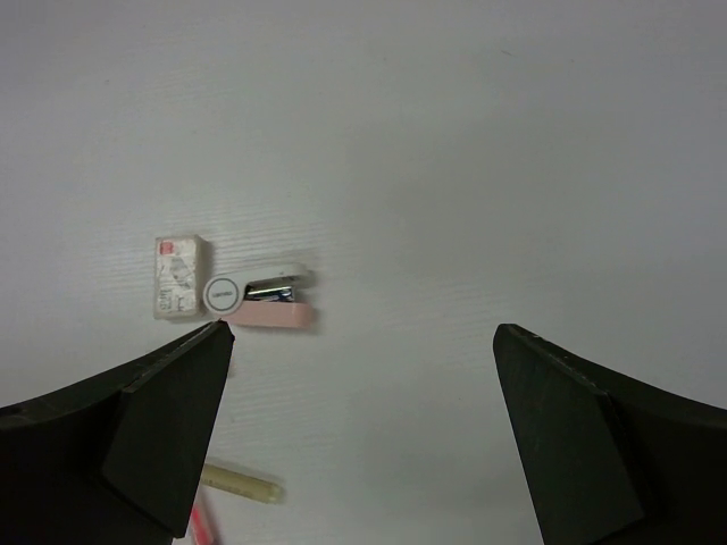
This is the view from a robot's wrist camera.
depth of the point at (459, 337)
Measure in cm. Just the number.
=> 29.0
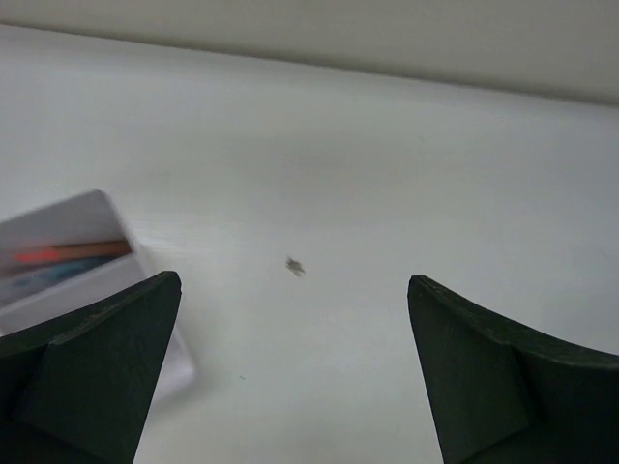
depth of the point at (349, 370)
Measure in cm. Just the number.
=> 38.7
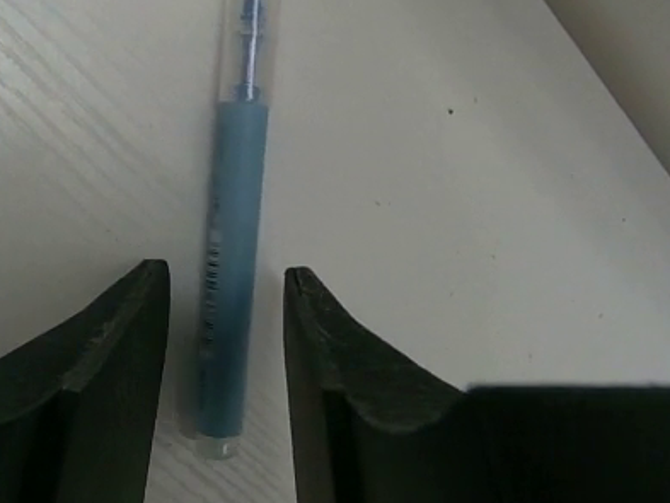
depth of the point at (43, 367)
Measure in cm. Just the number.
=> 8.4
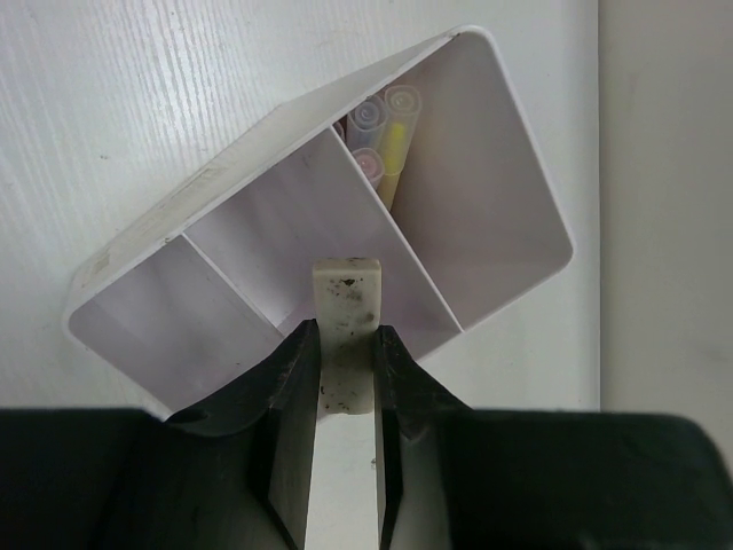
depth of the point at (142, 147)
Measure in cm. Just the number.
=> 20.2
